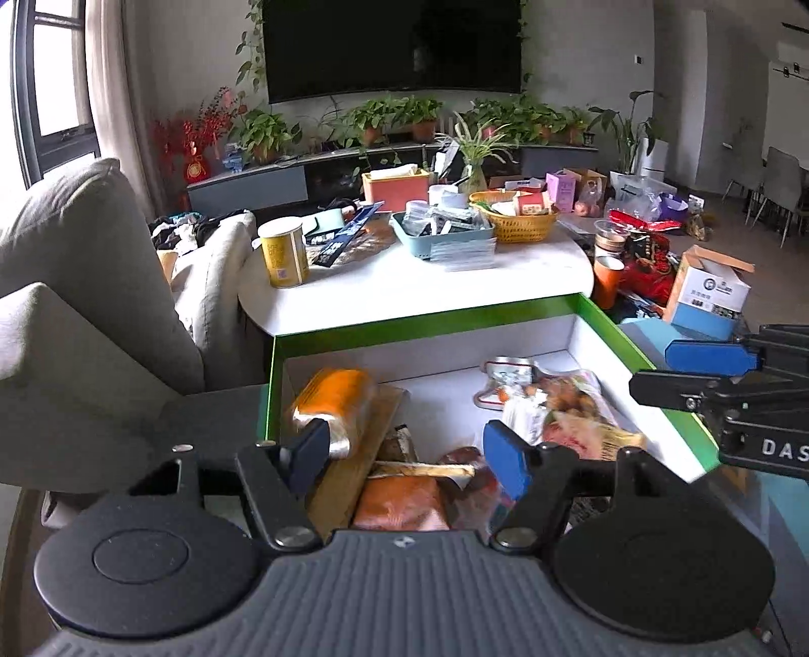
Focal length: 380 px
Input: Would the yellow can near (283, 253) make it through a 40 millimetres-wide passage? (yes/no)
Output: no
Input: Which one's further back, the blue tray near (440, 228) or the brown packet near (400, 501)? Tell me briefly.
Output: It would be the blue tray.
